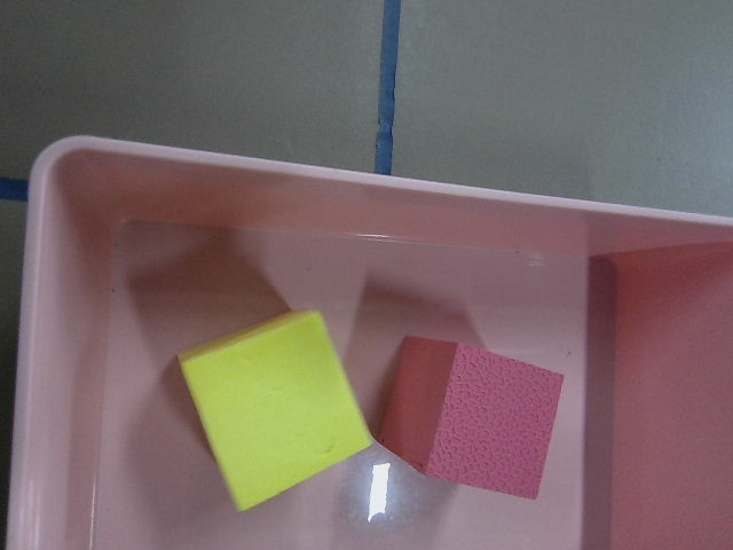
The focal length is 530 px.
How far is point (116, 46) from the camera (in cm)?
26.1
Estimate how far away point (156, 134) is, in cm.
26.5
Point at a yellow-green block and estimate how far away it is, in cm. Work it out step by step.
Location: (268, 384)
Edges: (207, 433), (345, 377)
Apparent size = sqrt((345 - 207)^2 + (433 - 377)^2) = 149 px
True size ≈ 5.9 cm
Depth = focal length * true size / apparent size = 530 * 5.9 / 149 = 21.0 cm
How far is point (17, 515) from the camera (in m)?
0.16
